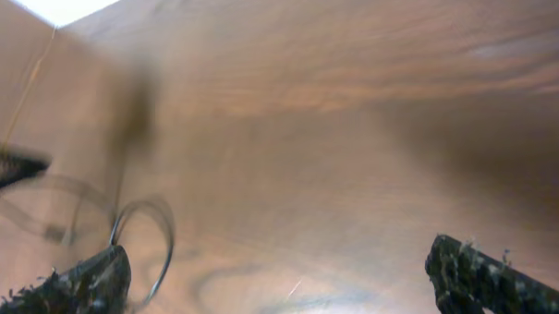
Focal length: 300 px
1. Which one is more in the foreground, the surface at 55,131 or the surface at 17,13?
The surface at 55,131.
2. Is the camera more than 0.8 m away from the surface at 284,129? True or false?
False.
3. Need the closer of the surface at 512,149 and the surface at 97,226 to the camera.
The surface at 512,149.
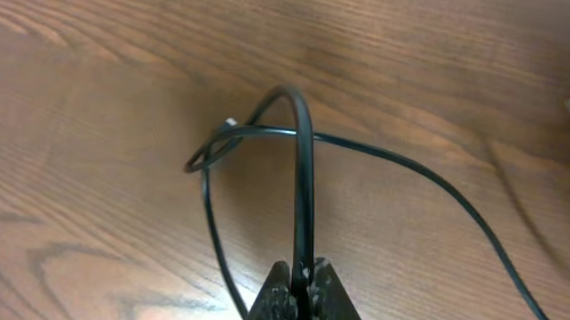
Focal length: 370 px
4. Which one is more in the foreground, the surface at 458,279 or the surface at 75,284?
The surface at 458,279.
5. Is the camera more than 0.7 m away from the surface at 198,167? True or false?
False.
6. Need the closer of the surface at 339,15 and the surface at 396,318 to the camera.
The surface at 396,318.
